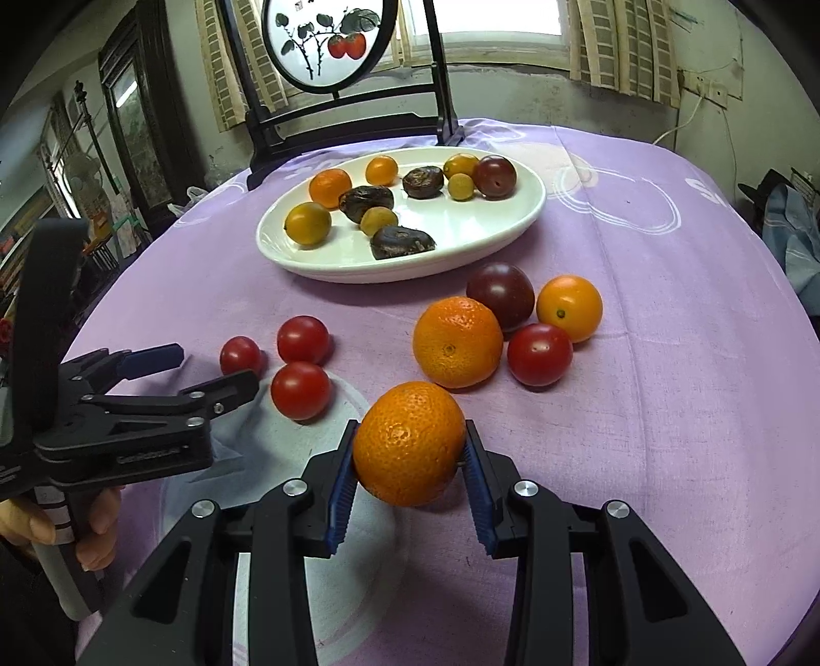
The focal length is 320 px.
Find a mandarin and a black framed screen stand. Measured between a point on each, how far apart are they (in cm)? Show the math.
Mandarin: at (409, 443), depth ≈ 9.2 cm
Black framed screen stand: at (343, 134), depth ≈ 42.3 cm
Offset across the image ≈ 39.7 cm
Depth offset = 42.3 − 9.2 = 33.1 cm
Distance = √(offset across the image² + depth offset²) = √(39.7² + 33.1²) = 51.7 cm
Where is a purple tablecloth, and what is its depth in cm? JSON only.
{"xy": [641, 410], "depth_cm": 12.8}
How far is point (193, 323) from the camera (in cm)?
23.1
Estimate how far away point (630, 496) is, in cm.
10.4
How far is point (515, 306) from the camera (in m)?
0.15
